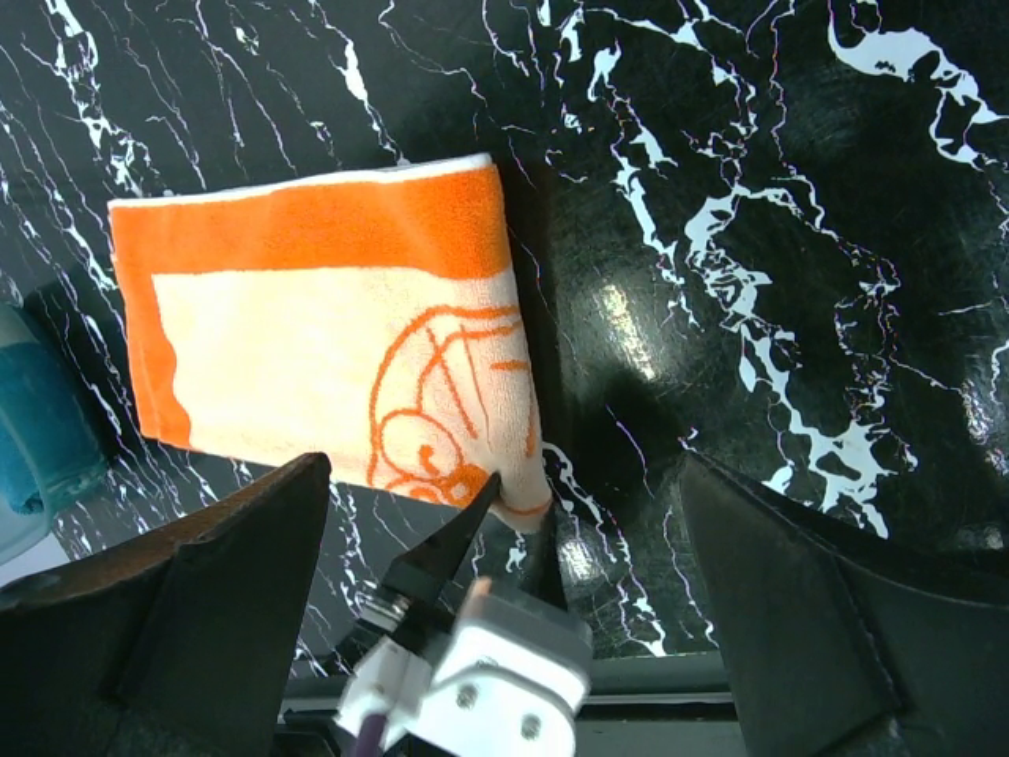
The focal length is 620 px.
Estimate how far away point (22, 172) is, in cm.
50.3
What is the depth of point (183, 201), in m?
0.39
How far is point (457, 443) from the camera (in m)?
0.34
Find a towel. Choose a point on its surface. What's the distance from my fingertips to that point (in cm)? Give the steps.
Where the fingertips would meet: at (503, 465), depth ≈ 14.9 cm
Towel: at (331, 314), depth ≈ 35.5 cm
Forward = object depth - fingertip depth = 35.5 - 14.9 = 20.6 cm
Right of the fingertips ≈ -10.1 cm
Down from the fingertips ≈ -6.0 cm
Straight-line distance = √(forward² + right² + down²) = √(20.6² + (-10.1)² + (-6.0)²) = 23.7 cm
